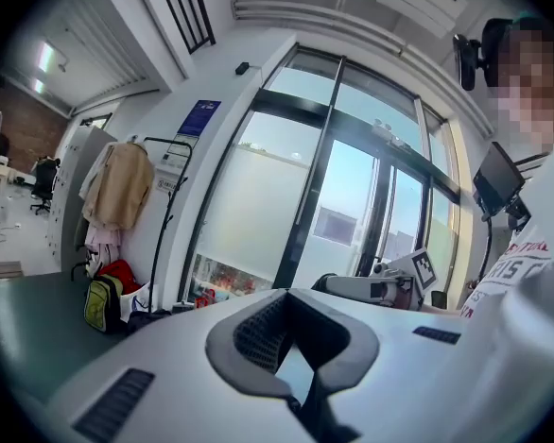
[INFO] line length the coat rack at (164,221) to point (406,159): 2.75 m.
[INFO] depth to the coat rack at (164,221): 0.89 m.
[INFO] depth at point (277,131): 1.57 m.
[INFO] point (406,159) distance from viewpoint: 1.41 m.
[INFO] point (365,110) vs point (184,199) farther: Point (365,110).
